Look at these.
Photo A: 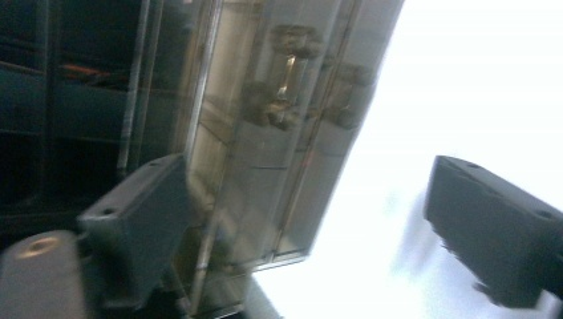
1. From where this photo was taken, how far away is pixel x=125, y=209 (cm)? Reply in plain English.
I'd say 6.2 cm.
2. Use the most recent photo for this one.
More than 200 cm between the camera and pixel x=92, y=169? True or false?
False
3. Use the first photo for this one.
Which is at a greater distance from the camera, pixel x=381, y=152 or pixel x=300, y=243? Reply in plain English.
I think pixel x=300, y=243.
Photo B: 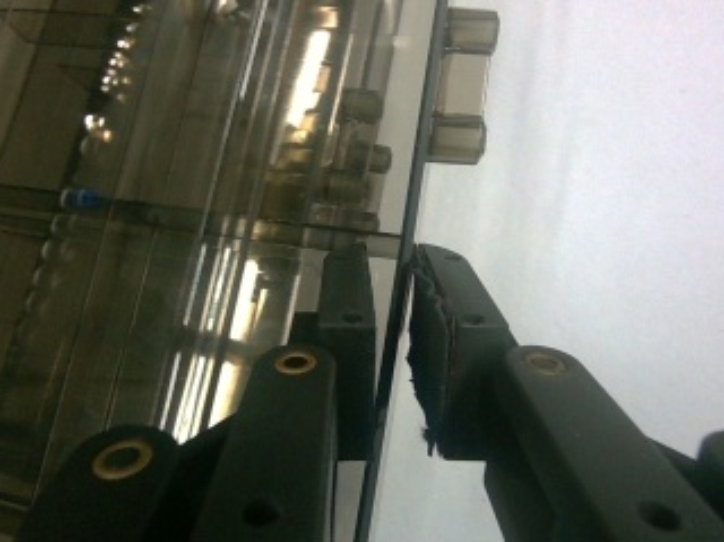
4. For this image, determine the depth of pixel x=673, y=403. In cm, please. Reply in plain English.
Its depth is about 16.9 cm.
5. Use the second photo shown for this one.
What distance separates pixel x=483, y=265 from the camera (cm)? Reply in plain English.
Looks like 18.4 cm.
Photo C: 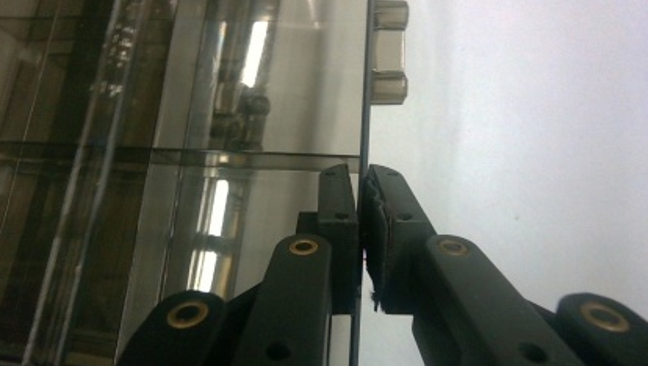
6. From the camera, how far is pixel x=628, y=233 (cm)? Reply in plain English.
It's 16.6 cm away.
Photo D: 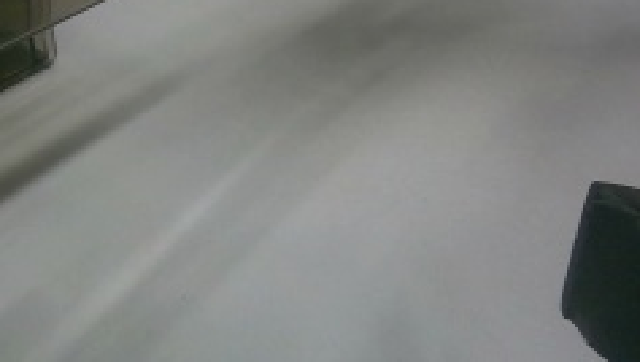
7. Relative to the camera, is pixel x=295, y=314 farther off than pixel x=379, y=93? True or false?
False
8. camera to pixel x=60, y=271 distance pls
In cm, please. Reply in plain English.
I'd estimate 15.6 cm.
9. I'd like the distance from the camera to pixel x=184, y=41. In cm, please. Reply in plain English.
Somewhere near 25.0 cm.
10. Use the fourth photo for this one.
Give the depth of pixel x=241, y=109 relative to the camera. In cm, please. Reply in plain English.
About 22.3 cm.
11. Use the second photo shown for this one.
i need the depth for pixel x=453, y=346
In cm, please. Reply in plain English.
I'd say 7.6 cm.
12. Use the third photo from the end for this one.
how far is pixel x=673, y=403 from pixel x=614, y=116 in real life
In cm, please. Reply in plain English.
roughly 10.6 cm
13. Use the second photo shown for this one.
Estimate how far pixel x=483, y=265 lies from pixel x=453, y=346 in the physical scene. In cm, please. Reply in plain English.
Around 11.3 cm.
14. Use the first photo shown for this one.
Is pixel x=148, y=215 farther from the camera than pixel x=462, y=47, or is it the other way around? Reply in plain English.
pixel x=462, y=47
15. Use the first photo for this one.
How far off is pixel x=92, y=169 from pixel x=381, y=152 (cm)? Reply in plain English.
Around 93.2 cm, point to point.
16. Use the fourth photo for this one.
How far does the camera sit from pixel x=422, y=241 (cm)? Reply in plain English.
Pixel x=422, y=241 sits about 19.2 cm away.
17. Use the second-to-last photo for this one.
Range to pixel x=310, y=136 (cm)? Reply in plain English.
Maybe 17.7 cm.
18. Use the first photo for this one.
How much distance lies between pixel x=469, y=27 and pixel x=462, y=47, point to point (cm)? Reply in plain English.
approx 0.9 cm
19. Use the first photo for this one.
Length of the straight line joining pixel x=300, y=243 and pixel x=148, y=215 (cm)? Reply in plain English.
That's roughly 14.6 cm.
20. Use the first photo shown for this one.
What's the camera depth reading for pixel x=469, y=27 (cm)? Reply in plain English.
Looks like 13.7 cm.
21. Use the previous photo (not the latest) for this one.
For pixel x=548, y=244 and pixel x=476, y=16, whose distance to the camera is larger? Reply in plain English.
Pixel x=476, y=16 lies farther out.
